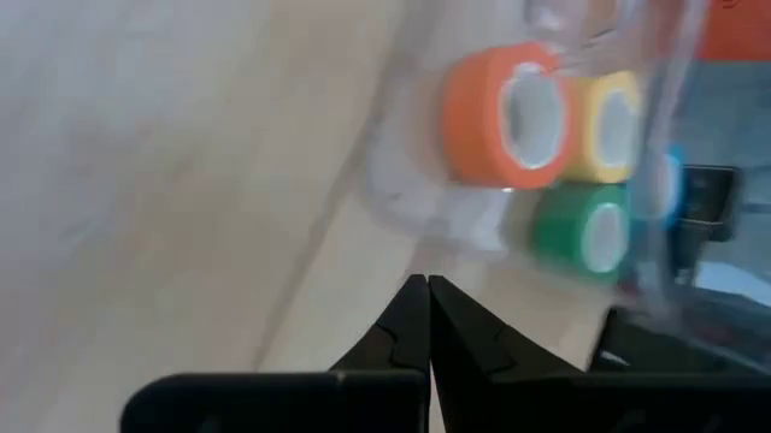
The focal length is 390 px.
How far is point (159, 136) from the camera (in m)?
0.11
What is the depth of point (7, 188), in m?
0.10
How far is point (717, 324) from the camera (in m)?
0.26
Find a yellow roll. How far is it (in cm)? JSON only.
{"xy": [604, 161], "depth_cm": 19.3}
